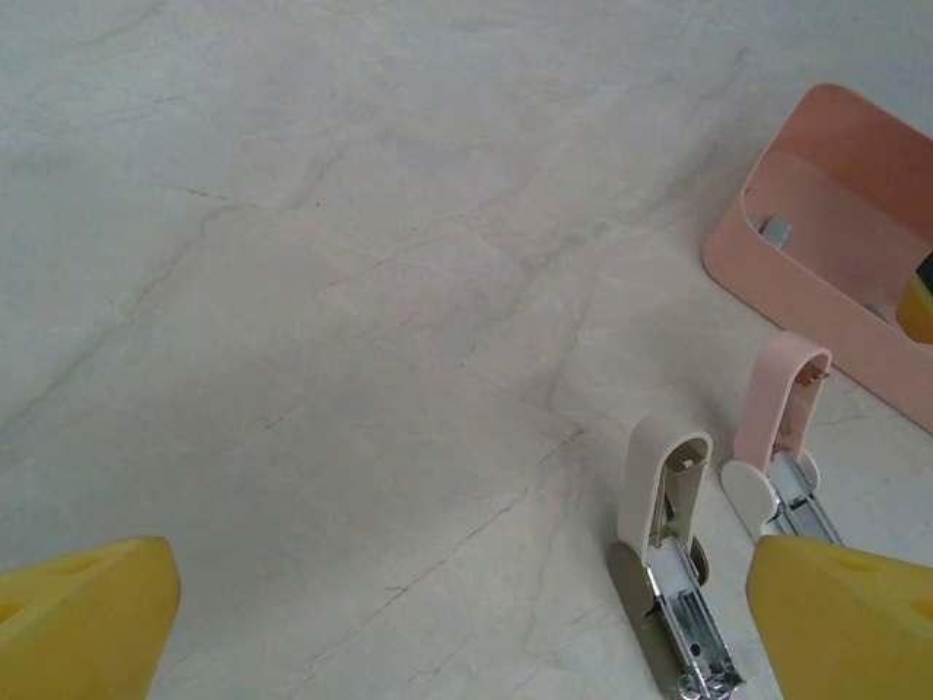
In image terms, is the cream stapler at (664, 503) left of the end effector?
No.
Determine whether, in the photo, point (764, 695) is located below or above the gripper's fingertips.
Below.
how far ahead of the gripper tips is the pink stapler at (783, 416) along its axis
11.8 centimetres.
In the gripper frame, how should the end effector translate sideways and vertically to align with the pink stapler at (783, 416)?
Right by 12.5 centimetres, down by 4.6 centimetres.
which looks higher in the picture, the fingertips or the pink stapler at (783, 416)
The pink stapler at (783, 416).
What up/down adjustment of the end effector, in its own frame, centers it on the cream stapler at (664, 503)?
Down by 6.0 centimetres.
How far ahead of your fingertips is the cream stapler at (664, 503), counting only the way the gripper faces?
8.4 centimetres.
